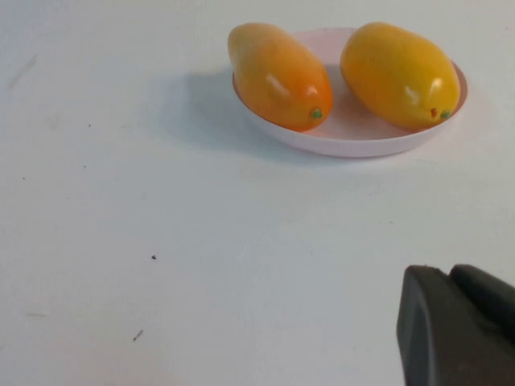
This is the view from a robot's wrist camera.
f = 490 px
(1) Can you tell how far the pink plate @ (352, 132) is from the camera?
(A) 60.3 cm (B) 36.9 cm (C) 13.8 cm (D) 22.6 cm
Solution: B
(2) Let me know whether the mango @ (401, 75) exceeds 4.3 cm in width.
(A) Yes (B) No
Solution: A
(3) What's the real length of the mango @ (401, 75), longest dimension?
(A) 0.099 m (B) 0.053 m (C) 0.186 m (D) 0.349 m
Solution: A
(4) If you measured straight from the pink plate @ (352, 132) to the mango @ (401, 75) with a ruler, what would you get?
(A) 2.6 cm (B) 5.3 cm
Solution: B
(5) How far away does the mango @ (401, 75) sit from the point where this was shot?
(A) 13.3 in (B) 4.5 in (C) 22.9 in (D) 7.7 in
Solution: A
